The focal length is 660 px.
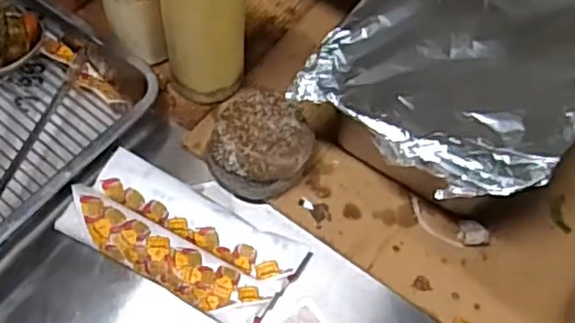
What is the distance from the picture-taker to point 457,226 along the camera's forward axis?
627 mm

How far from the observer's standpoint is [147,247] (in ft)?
1.857

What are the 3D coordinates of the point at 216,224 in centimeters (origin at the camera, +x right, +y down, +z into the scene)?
(-6.6, 5.6, 58.6)

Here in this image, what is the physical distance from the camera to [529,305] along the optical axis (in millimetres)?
597

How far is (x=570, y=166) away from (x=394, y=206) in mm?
182

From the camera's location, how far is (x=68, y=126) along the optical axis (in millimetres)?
649

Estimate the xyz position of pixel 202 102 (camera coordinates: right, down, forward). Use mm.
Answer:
(-91, -62, 678)

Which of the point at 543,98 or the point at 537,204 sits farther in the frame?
the point at 537,204

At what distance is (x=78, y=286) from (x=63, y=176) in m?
0.100

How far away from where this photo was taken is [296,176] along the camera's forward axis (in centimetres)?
63.7

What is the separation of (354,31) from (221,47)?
12.3cm

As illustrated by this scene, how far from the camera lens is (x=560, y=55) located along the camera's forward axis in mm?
609

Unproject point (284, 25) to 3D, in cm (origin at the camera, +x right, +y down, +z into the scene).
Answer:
(-0.7, -15.2, 73.6)

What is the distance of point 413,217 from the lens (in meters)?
0.633

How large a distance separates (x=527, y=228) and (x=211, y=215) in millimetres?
293

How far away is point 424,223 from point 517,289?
0.095 meters

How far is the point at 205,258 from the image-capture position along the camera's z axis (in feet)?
1.865

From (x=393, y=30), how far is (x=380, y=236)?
0.190 meters

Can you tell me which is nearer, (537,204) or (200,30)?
(200,30)

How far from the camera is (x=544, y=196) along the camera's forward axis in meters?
0.658
